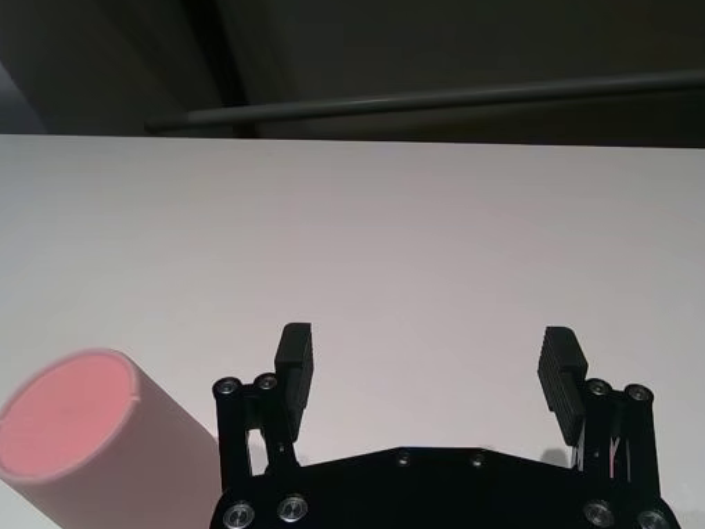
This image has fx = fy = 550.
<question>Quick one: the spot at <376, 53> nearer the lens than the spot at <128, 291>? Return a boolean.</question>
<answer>false</answer>
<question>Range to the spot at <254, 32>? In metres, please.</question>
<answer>0.894</answer>
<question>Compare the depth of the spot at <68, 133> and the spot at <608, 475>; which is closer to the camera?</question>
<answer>spot at <608, 475></answer>
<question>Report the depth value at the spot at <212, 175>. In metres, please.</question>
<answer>0.446</answer>
